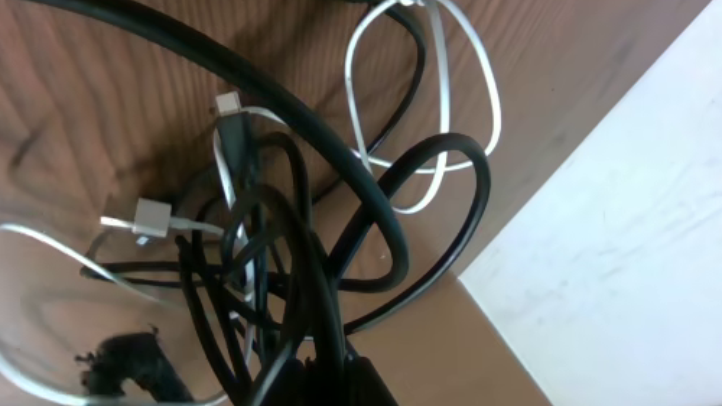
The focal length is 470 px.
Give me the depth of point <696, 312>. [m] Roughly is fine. Relative to the camera, point <696, 312> sits at a depth of 0.61 meters.
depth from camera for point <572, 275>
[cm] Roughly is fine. Relative to the camera, point <572, 275> sits at a depth of 76 centimeters.
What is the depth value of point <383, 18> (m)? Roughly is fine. Point <383, 18> is at a depth of 0.21 meters.
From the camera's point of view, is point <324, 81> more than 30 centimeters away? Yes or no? no
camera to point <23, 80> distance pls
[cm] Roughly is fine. The camera sees point <23, 80> at a depth of 13 centimeters.
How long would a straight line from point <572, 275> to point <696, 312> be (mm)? As the crow flies, point <572, 275> to point <696, 312> is 176 millimeters.
